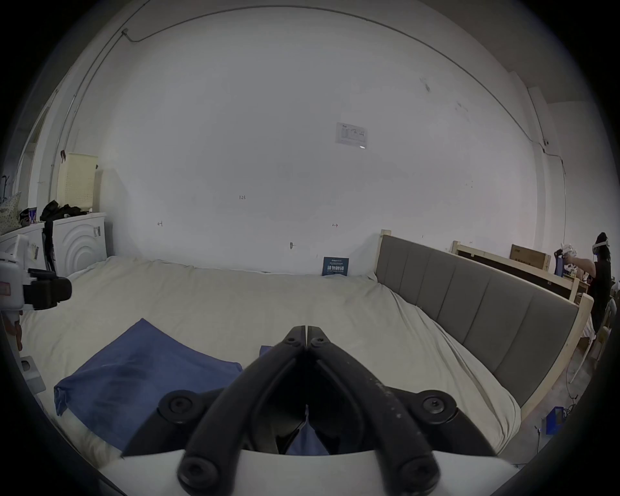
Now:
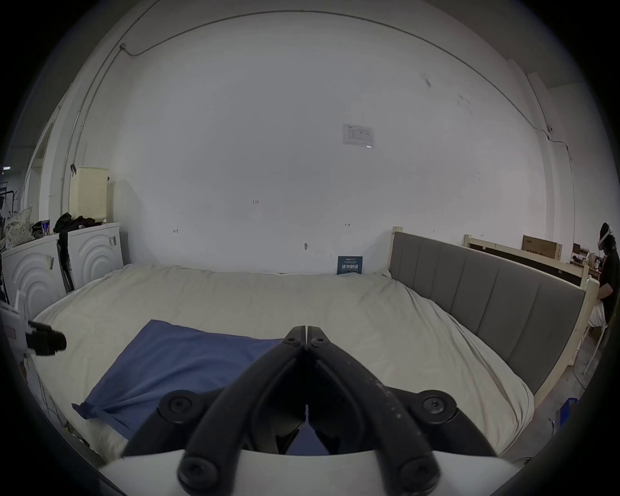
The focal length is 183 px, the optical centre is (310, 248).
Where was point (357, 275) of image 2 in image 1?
[343, 277]
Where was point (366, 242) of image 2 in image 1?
[353, 243]
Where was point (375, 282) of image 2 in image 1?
[360, 285]
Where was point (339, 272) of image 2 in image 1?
[324, 273]
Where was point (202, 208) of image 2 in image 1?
[188, 201]
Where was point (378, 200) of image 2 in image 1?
[368, 202]
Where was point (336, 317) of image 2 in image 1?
[319, 321]
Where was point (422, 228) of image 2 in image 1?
[411, 232]
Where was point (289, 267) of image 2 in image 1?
[274, 266]
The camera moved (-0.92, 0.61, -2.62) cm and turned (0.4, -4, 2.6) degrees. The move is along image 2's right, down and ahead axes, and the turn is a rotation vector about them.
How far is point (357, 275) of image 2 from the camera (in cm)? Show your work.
In image 1: (343, 277)
Lens distortion: small
With the camera's turn undone = (343, 277) rotated by (-0.4, 4, -2.6) degrees = (358, 277)
Shift in y = 277 - 275 = 2 px, too small to triangulate
Depth by eye: about 115.5 cm
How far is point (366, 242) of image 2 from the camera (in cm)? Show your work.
In image 1: (353, 243)
Lens distortion: small
With the camera's turn undone = (353, 243) rotated by (-0.4, 4, -2.6) degrees = (366, 242)
Shift in x = 366 - 366 = 0 px, too small to triangulate
Depth by eye: about 122.1 cm
